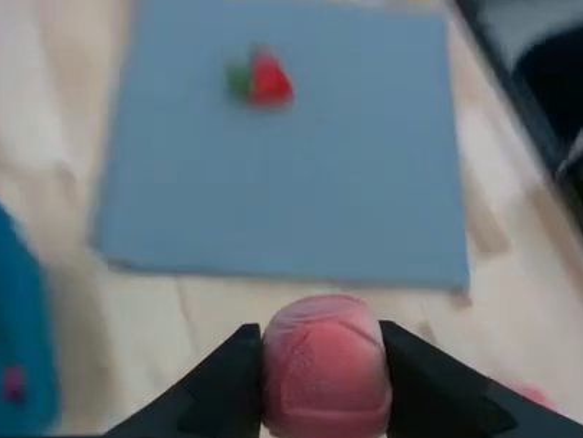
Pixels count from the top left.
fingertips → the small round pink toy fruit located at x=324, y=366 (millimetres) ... 23
